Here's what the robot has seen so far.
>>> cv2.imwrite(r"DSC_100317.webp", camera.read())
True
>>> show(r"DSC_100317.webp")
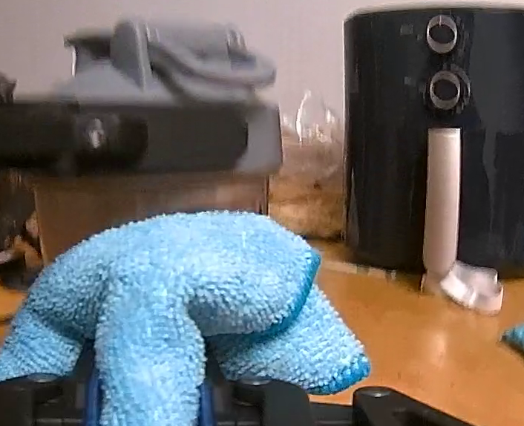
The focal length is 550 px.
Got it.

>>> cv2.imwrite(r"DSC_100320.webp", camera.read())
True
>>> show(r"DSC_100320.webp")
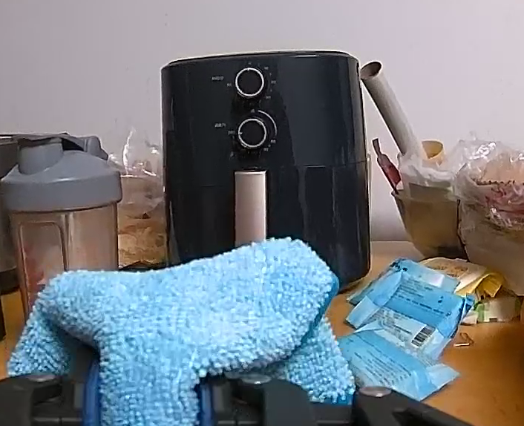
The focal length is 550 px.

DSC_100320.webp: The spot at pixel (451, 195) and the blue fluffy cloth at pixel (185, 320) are 67.1 cm apart.
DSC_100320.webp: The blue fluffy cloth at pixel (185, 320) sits 11.0 cm from the camera.
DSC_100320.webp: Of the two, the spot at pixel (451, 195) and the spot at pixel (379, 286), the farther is the spot at pixel (451, 195).
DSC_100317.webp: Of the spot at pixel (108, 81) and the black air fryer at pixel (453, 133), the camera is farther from the black air fryer at pixel (453, 133).
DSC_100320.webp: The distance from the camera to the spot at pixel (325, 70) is 63.1 cm.
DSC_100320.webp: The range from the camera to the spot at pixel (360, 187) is 67.3 cm.
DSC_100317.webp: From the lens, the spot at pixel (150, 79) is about 15.9 cm away.
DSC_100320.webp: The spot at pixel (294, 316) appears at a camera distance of 12.0 cm.
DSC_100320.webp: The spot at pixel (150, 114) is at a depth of 109.2 cm.
